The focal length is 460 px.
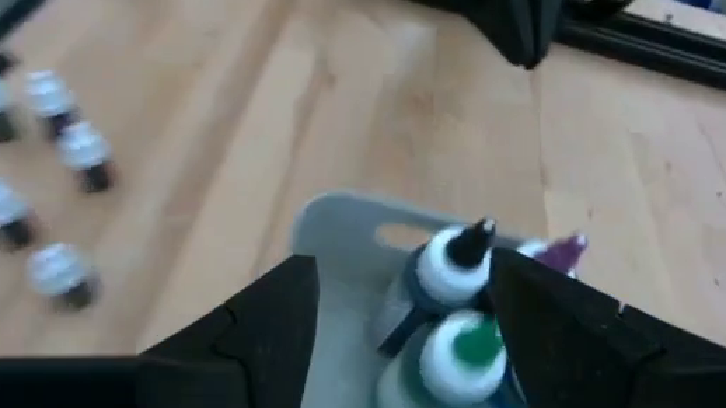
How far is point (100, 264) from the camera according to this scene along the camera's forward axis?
0.25 metres

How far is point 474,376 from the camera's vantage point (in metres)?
0.16

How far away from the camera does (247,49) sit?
36.8cm

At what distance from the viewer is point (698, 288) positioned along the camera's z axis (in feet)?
1.08

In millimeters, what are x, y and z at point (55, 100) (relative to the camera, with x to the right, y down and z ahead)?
(-181, -61, 265)

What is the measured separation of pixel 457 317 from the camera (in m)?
0.17

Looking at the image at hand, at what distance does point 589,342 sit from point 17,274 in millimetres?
273

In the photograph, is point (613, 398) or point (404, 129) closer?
point (613, 398)

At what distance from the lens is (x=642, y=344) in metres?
0.06

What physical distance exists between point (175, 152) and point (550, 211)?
268 millimetres

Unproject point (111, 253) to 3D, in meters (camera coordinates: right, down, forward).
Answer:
(-0.139, 0.027, 0.254)

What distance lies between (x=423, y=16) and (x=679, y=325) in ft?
1.11

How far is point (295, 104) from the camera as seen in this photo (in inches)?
13.61

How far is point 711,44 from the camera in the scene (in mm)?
497

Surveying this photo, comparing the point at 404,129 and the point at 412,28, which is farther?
the point at 412,28

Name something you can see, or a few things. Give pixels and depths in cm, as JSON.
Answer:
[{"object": "black-tipped bottle", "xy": [456, 264], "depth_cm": 17.8}]

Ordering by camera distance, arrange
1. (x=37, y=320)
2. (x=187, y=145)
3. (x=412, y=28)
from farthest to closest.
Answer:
(x=412, y=28) → (x=187, y=145) → (x=37, y=320)

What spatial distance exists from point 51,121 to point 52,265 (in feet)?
0.38
